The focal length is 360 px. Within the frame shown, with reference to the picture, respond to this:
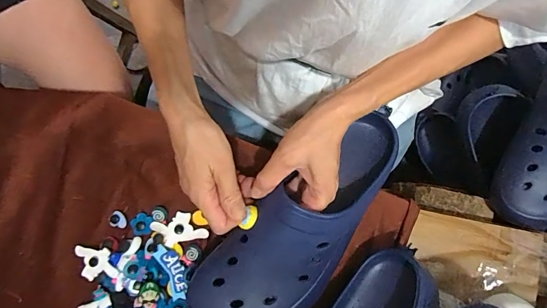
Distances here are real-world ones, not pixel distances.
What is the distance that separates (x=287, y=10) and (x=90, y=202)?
0.323 metres

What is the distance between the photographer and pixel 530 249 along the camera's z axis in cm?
39.0

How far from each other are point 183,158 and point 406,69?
0.220 m

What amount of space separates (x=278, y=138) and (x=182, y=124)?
0.252 metres

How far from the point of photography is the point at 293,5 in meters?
0.283

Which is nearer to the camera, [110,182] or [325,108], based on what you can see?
[325,108]

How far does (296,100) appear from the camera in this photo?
1.473 feet

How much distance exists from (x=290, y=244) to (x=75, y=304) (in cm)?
26.7

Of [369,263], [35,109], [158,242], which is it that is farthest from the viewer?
[35,109]

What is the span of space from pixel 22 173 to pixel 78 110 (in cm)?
9.7

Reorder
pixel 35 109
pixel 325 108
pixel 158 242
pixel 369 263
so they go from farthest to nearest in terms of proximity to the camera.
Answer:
pixel 35 109, pixel 158 242, pixel 369 263, pixel 325 108

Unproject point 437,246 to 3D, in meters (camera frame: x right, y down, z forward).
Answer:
(0.191, 0.108, 0.405)

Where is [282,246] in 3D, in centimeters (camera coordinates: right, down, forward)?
(0.9, 8.8, 34.1)

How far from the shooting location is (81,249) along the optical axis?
1.405 feet

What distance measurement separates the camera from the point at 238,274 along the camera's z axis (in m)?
0.347

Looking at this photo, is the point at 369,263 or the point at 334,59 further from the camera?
the point at 369,263

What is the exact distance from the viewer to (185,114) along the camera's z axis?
0.328 metres

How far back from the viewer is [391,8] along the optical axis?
0.236m

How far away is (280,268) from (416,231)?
0.172m

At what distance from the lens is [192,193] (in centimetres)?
34.1

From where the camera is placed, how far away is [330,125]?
0.319 m

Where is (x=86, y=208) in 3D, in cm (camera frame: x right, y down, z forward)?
(-22.0, 6.5, 43.9)

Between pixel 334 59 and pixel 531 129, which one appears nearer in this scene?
pixel 334 59
